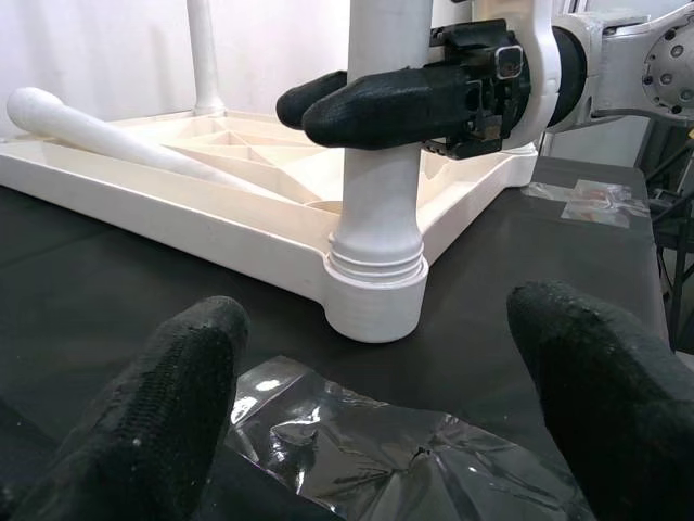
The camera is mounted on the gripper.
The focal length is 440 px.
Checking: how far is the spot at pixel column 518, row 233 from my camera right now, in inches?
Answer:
Looks like 16 inches.
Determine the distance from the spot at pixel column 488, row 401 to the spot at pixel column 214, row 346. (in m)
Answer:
Around 0.16 meters, point to point.
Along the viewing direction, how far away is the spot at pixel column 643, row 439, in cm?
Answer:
6 centimeters, roughly.
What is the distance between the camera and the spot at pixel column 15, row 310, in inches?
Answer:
The depth is 10 inches.
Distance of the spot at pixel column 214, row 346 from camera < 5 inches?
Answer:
Yes.
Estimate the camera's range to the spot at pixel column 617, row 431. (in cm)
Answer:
Approximately 7 centimeters.
